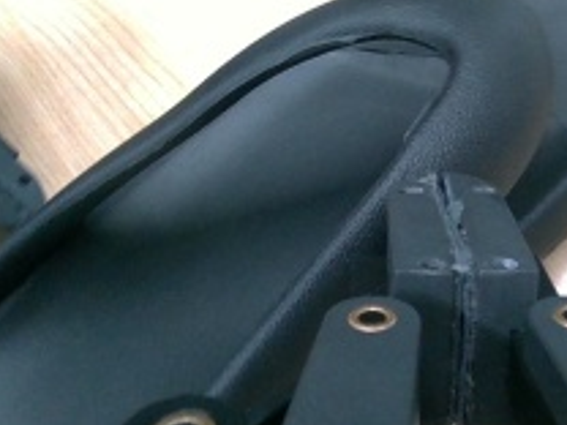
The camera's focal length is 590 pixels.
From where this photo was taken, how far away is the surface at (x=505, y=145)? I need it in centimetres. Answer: 9.4 cm
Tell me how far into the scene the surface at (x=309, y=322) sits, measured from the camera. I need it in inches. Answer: 3.7 in
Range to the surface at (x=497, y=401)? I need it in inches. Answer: 3.1 in
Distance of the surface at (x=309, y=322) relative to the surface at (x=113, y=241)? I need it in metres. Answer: 0.081 m
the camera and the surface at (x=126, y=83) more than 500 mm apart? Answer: no
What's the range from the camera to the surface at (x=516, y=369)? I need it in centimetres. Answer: 7.3 cm
